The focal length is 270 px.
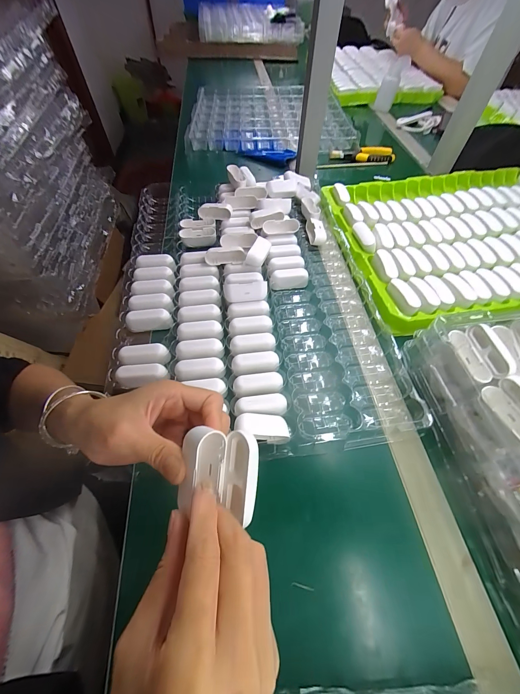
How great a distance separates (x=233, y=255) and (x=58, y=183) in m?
0.670

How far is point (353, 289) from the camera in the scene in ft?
1.500

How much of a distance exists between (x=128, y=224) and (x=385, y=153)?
1208mm

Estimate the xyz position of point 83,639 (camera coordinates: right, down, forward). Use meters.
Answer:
(-0.189, 0.312, 0.289)

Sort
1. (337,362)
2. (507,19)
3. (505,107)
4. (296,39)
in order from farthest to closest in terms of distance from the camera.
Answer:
(296,39), (505,107), (507,19), (337,362)

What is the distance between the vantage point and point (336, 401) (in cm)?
35.0

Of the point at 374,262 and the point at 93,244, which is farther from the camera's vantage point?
the point at 93,244

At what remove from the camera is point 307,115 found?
1.771ft

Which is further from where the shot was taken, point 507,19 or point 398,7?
point 398,7

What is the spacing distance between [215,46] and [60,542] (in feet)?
6.443

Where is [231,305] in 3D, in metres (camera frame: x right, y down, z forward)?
(-0.043, -0.061, 0.404)

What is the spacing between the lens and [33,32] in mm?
666

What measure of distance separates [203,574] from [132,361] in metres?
0.281

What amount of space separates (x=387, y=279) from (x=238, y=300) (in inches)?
9.59

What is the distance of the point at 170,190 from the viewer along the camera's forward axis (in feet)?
1.965

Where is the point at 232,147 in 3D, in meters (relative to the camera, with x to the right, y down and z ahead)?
(-0.074, -0.544, 0.736)

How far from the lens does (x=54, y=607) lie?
271mm

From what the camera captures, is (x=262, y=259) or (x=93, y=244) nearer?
(x=262, y=259)

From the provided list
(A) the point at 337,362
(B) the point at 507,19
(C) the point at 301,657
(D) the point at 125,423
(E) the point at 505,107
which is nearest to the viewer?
(D) the point at 125,423

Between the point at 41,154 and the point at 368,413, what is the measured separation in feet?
3.161

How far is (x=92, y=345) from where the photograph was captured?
2.543 feet

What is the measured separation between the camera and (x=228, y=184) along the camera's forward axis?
577mm

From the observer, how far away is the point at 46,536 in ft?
0.988
